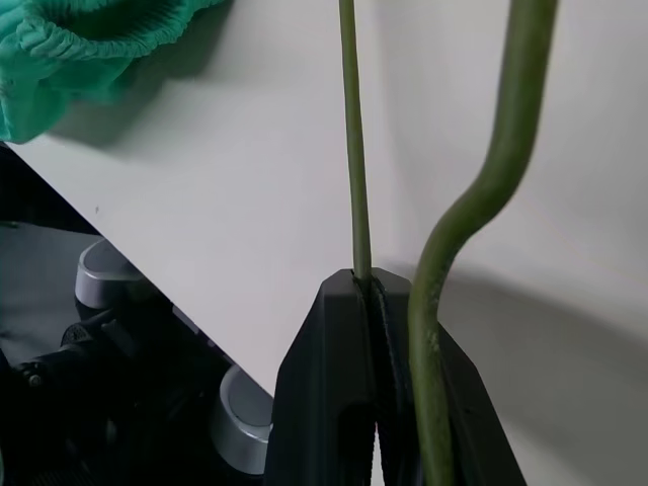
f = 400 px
what is distance of the surface at <632, 275> to the camera
Answer in centimeters. Answer in JSON.
Answer: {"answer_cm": 8.6}
what is distance of the surface at <211, 64> to the camera
Answer in centimeters. Answer in JSON.
Answer: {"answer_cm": 15.7}
what is distance of the surface at <87, 37> to the camera
Answer in centimeters. Answer in JSON.
Answer: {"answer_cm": 14.5}
what is distance of the surface at <101, 57> to the camera
Answer in centimeters. Answer in JSON.
Answer: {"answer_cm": 14.8}
what is distance of the surface at <28, 133> to the camera
Answer in centimeters. Answer in JSON.
Answer: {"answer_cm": 17.4}
what is distance of the surface at <353, 230> to the camera
Answer in centimeters. Answer in JSON.
Answer: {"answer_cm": 8.9}
So how far is the surface at <87, 37> from the surface at <353, 230>? Answer in centimeters. Answer in JSON.
Answer: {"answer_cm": 13.1}
